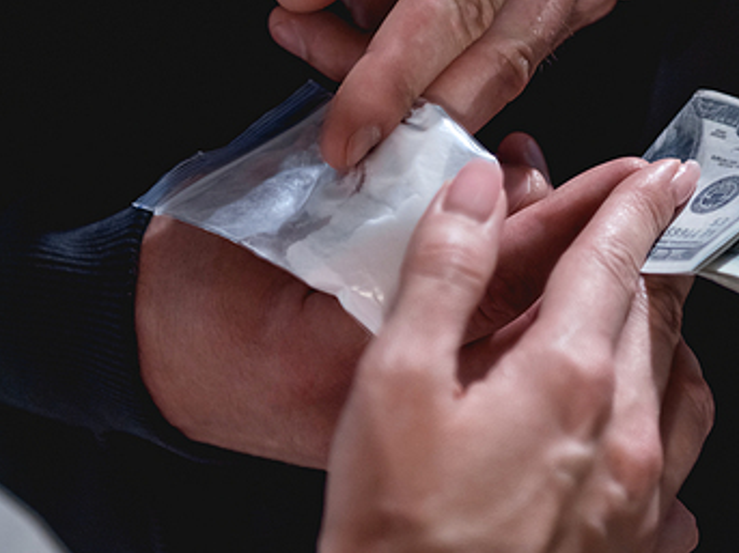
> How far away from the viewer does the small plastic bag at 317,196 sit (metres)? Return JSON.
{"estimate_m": 0.359}
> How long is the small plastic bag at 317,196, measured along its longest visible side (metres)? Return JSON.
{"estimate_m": 0.087}
